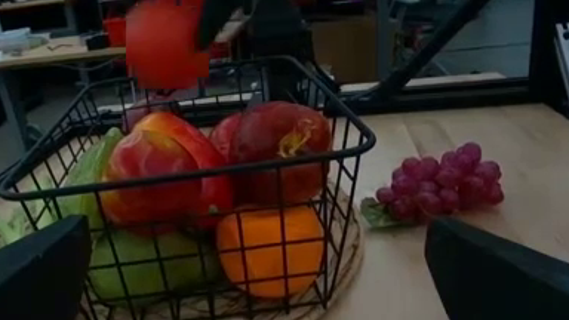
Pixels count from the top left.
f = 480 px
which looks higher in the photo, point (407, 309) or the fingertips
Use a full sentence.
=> The fingertips are higher in the photo.
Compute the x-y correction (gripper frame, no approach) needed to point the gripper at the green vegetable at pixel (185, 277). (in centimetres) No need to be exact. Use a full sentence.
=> It's 4 cm left and 14 cm down in the gripper's frame.
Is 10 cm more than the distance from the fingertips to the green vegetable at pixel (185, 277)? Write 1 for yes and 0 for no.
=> 0
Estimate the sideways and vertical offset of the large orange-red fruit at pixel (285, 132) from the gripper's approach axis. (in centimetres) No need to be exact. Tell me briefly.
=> Move the gripper 3 cm right and 4 cm down.
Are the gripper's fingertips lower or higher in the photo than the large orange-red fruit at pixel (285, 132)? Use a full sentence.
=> The gripper's fingertips are lower in the photo.
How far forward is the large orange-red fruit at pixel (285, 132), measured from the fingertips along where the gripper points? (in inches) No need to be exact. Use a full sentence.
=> The approach depth from the fingertips to the large orange-red fruit at pixel (285, 132) is about 9 in.
